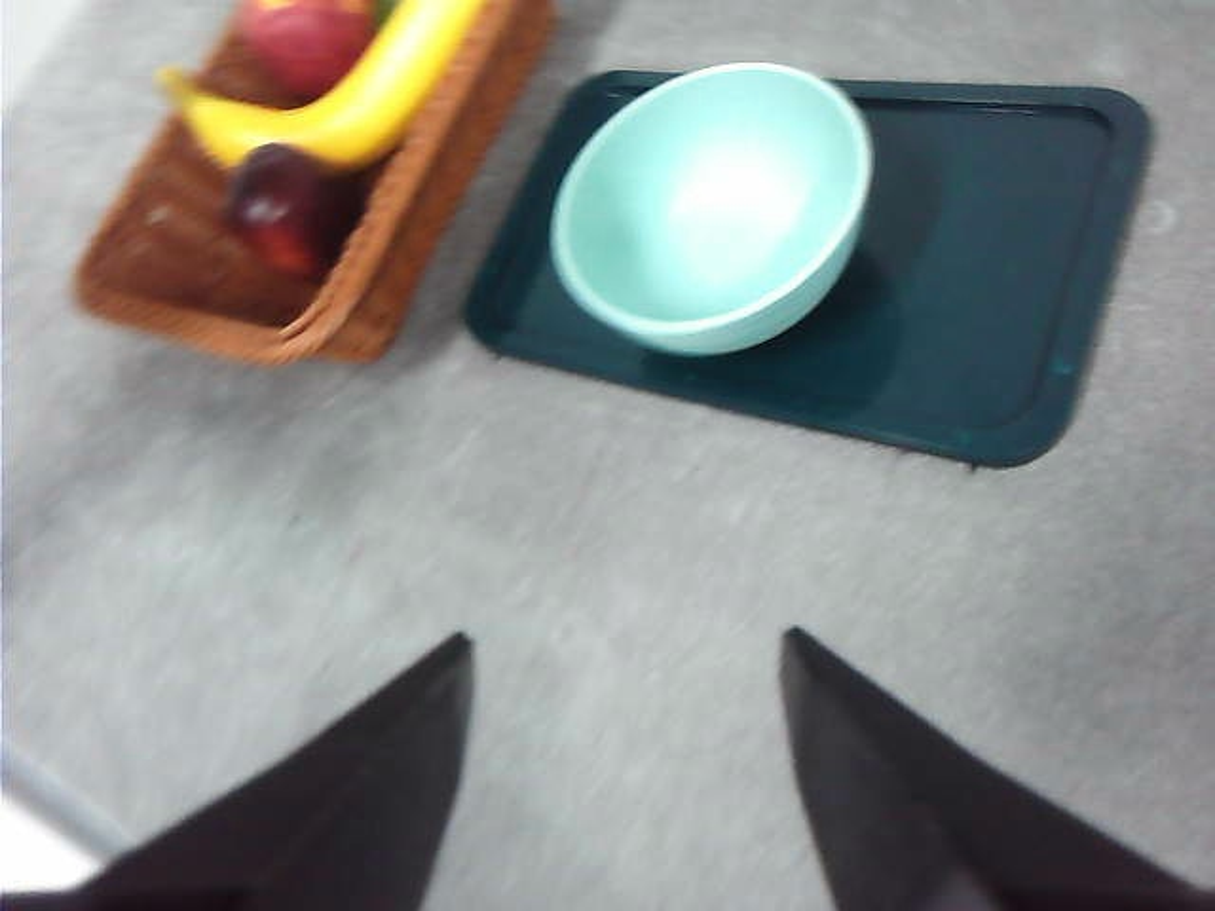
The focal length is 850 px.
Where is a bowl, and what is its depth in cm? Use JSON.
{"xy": [714, 200], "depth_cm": 37.4}
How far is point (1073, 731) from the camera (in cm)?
26.4
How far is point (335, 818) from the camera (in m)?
0.078
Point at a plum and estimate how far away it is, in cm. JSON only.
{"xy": [285, 207], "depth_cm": 39.9}
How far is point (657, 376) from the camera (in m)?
0.362
